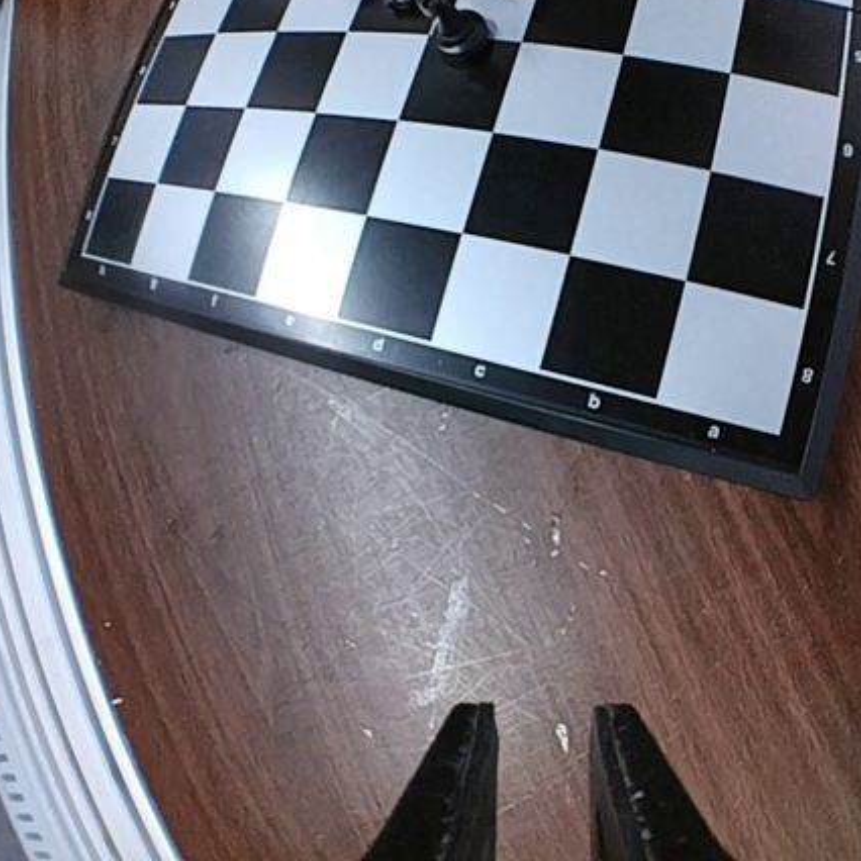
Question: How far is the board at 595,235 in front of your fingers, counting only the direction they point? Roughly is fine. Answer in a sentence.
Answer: To be level with the board at 595,235, the gripper must still advance 12 cm.

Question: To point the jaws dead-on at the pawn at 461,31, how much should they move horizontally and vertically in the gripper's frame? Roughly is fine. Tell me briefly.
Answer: Move 2 cm to the left and 10 cm up.

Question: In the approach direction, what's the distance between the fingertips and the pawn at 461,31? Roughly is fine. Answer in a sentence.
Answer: Along the tool axis, the pawn at 461,31 sits beyond the tool tip by 15 cm.

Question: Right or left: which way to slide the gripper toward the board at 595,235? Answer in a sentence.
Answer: The lateral correction needed for the board at 595,235 is to the right.

